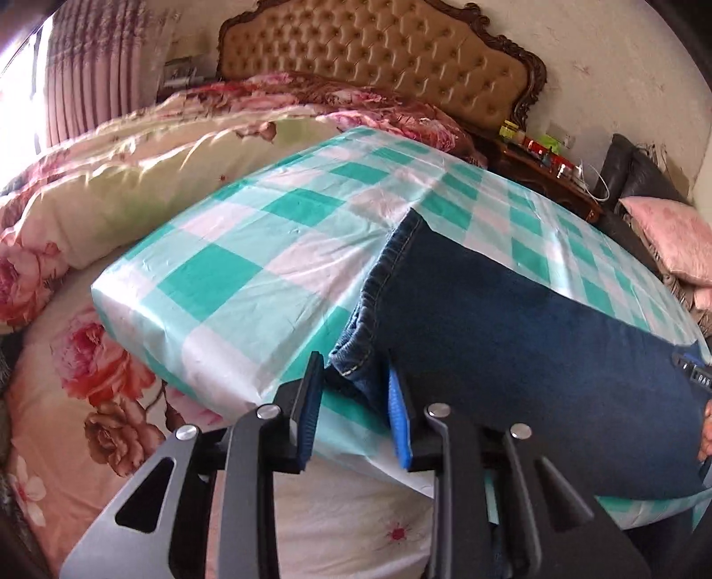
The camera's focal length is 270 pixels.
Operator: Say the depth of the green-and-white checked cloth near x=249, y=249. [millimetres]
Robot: 185
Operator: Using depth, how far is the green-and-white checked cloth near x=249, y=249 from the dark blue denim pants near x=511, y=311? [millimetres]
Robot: 195
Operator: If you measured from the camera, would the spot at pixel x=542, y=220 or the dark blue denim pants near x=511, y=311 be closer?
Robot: dark blue denim pants near x=511, y=311
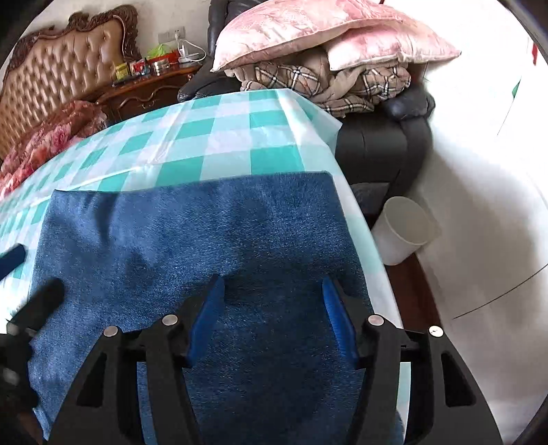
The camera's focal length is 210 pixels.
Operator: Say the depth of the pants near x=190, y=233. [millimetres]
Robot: 124
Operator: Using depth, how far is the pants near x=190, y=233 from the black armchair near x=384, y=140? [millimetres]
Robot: 671
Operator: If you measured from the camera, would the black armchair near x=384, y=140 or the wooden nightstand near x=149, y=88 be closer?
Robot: black armchair
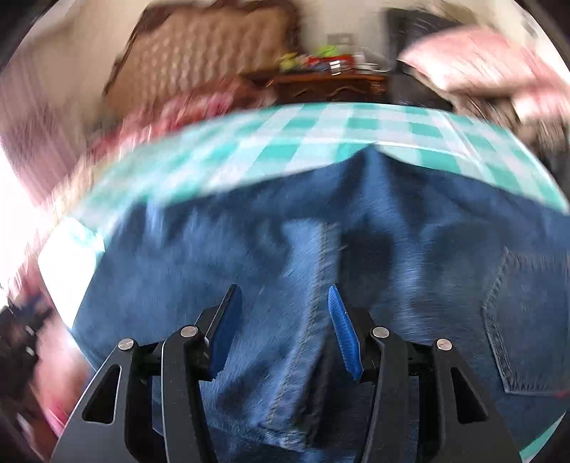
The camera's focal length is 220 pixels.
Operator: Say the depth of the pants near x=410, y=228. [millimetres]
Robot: 149
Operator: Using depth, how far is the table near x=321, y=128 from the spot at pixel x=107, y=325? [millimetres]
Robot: 409
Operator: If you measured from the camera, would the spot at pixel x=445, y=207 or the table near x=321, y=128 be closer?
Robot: spot at pixel x=445, y=207
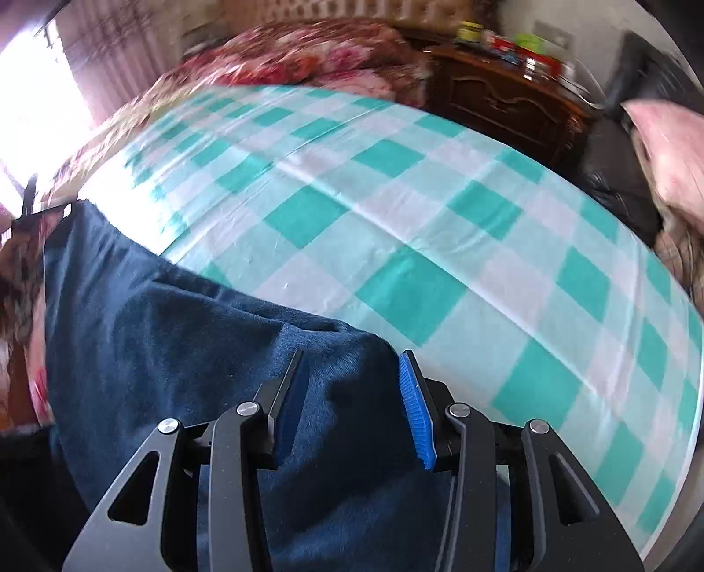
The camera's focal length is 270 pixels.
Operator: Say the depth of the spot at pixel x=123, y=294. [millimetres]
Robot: 177
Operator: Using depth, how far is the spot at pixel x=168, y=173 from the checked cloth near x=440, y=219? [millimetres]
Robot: 384
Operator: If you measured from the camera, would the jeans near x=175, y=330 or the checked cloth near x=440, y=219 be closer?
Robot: jeans
